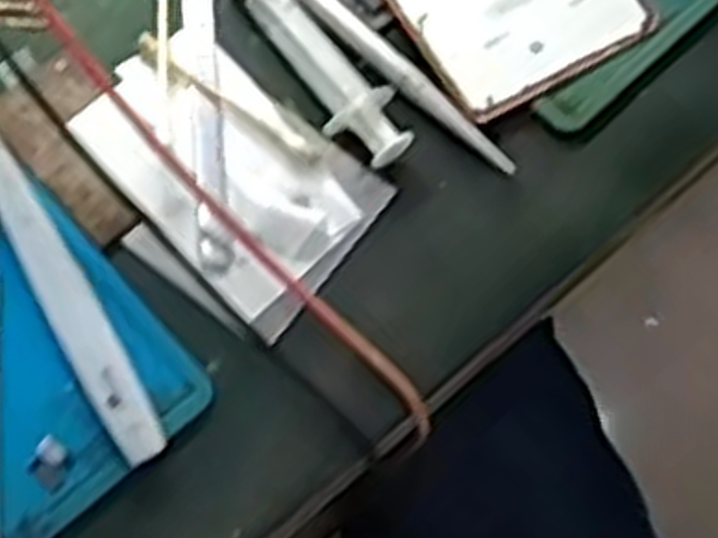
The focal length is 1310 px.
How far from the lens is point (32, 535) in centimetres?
36.4

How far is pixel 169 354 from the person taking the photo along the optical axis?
386mm

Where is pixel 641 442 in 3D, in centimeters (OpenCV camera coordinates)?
(26.1, 16.3, 125.8)

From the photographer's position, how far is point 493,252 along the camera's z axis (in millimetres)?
416

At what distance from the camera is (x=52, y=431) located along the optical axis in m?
0.373

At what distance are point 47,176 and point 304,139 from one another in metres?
0.081

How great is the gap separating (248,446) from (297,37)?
0.133 metres

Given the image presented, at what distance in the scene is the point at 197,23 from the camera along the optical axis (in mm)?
424

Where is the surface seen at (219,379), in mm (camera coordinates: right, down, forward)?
(-42, 33, 388)

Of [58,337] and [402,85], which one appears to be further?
[402,85]

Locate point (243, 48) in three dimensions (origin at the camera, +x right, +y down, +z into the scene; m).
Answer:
(-0.038, -0.072, 0.425)

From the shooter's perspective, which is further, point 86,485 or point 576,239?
point 576,239

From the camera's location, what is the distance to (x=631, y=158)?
0.439m

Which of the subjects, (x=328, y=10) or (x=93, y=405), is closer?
(x=93, y=405)

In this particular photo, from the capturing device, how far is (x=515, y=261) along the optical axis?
0.418m

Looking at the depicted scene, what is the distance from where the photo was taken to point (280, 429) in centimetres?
38.1

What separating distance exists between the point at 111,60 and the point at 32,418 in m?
0.120

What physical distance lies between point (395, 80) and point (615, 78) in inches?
2.85

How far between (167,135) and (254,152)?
0.091ft

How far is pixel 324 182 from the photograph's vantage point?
0.408 metres
